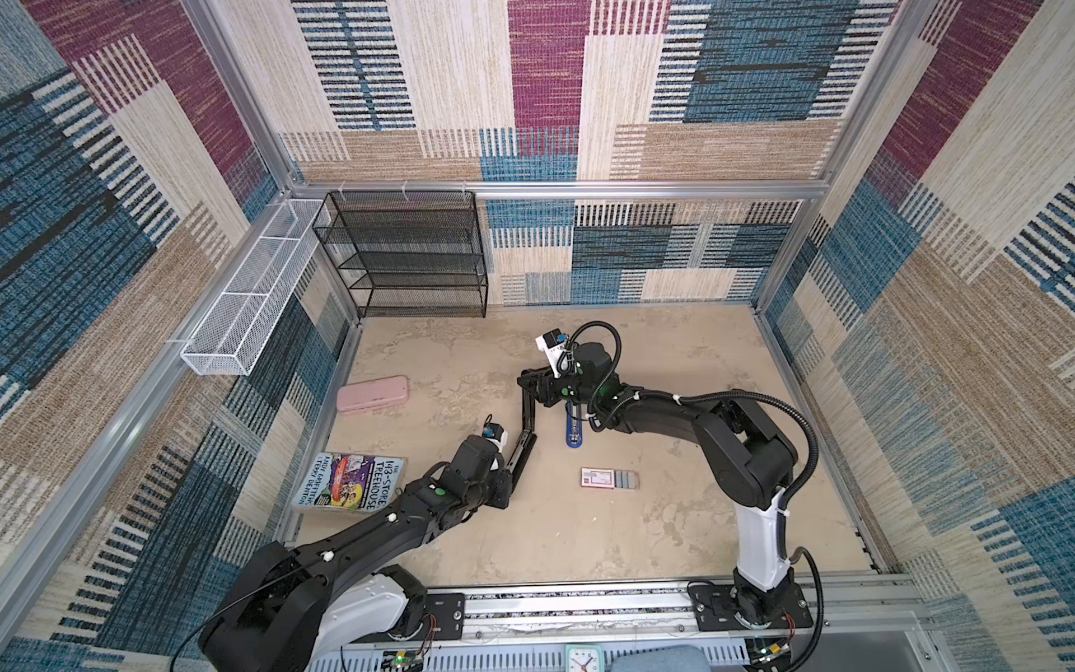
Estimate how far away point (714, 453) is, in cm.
54.7
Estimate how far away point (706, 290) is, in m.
1.265
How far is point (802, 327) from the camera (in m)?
1.105
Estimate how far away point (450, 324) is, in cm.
120.6
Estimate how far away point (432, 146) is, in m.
0.906
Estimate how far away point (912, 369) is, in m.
0.770
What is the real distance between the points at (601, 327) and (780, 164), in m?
0.593
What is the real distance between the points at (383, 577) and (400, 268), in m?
0.789
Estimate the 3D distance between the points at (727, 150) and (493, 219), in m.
0.557
